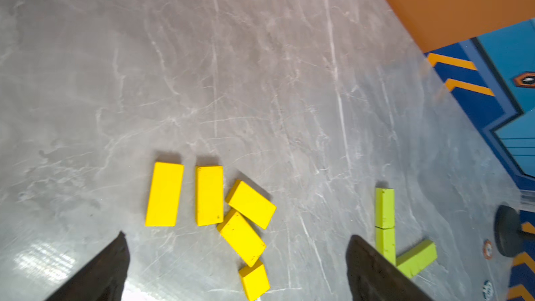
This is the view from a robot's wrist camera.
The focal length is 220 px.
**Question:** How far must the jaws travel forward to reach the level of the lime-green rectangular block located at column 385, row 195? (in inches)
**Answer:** 8.7 in

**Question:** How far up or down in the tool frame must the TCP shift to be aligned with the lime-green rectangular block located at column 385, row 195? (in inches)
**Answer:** 7.2 in down

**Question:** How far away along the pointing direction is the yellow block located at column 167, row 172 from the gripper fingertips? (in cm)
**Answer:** 12.4 cm

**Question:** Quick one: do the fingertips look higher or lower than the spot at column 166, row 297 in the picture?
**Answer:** Higher

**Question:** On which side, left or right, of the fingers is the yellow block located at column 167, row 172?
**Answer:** Left

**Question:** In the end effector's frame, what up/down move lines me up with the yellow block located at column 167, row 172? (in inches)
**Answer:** 2.4 in down

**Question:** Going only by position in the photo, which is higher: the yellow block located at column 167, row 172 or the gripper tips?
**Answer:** The yellow block located at column 167, row 172

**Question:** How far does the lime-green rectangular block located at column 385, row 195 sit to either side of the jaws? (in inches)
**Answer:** 9.6 in right

